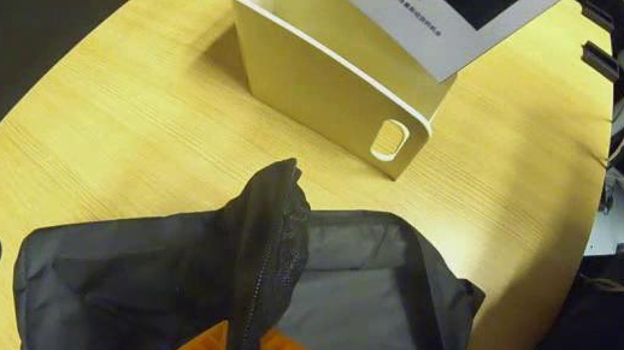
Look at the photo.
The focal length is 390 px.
range to pixel [29, 318] = 10.1 inches
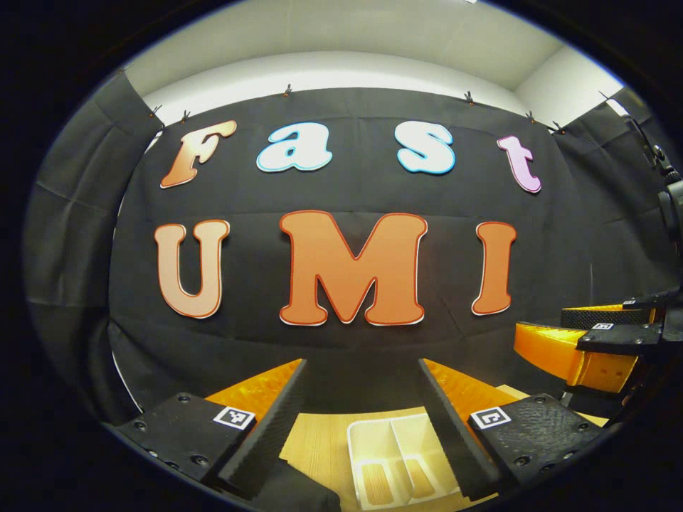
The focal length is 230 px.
range to pixel [247, 326] = 22.6 inches
